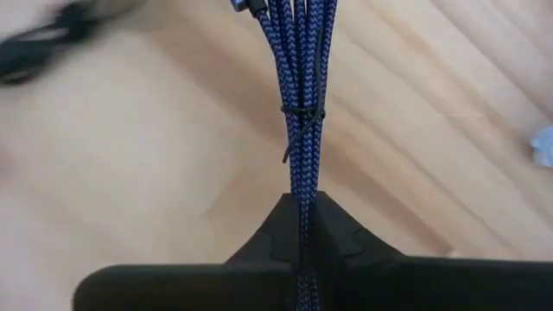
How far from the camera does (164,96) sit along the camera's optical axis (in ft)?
0.593

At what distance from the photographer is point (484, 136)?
7.73 inches

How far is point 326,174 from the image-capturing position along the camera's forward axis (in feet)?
0.624

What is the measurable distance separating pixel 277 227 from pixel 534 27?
24.3cm

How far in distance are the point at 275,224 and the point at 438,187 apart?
0.165m

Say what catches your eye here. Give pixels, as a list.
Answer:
- black tie (301, 111)

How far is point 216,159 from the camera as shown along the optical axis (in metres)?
0.185

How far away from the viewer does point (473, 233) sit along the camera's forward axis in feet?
0.653

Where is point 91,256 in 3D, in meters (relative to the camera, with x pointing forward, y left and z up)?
(0.182, 0.120, -0.064)

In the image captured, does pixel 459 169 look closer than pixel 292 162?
No

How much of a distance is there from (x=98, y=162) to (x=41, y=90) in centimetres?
5.7

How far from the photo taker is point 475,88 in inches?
7.65

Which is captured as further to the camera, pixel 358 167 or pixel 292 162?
pixel 358 167

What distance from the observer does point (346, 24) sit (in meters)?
0.187

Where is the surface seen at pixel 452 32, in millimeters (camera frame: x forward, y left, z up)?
(191, -123, 86)

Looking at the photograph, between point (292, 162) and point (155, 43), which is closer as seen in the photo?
point (292, 162)

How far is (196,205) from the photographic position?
18.5 cm

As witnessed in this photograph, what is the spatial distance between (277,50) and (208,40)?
0.327ft
